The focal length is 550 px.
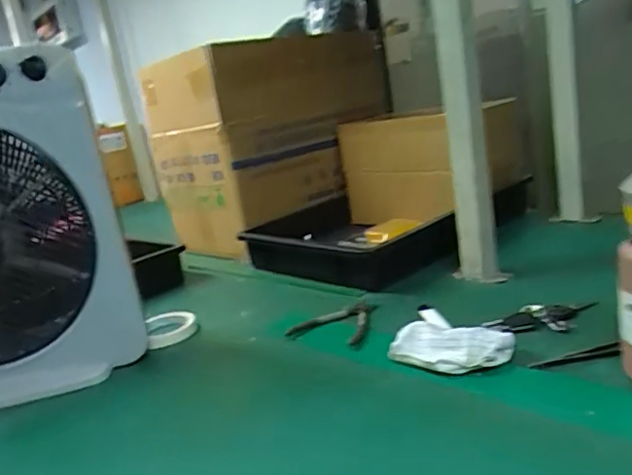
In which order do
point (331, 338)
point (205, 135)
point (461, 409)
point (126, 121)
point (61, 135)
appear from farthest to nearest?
point (126, 121) > point (205, 135) > point (331, 338) > point (61, 135) > point (461, 409)

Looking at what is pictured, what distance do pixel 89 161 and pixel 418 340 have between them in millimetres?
443

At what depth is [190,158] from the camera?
1.149 meters

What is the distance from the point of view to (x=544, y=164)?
1.171 m

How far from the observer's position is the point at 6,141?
0.633 m

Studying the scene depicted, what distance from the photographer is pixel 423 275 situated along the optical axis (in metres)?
0.900

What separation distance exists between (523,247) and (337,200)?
420mm

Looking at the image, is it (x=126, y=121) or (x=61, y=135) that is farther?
(x=126, y=121)

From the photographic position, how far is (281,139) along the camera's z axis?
3.763 feet

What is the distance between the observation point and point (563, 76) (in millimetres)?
1045

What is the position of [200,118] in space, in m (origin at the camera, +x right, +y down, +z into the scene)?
(-0.224, -0.231, 1.058)

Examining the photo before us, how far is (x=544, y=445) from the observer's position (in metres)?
0.451

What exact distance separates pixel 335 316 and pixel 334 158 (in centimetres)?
48.5

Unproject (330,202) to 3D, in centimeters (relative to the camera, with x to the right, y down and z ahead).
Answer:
(3.2, -7.8, 122.9)

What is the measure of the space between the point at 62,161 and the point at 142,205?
1582 mm

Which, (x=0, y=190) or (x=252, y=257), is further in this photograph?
(x=252, y=257)

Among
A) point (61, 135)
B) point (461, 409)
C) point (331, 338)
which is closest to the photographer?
point (461, 409)

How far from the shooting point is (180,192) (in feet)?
3.821

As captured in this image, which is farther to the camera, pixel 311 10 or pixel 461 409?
pixel 311 10

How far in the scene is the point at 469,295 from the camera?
82.8 centimetres

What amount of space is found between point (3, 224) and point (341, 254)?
1.544 feet

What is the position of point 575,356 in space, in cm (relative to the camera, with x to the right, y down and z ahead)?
(28.1, 12.9, 59.2)

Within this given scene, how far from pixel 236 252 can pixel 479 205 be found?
1.696 ft
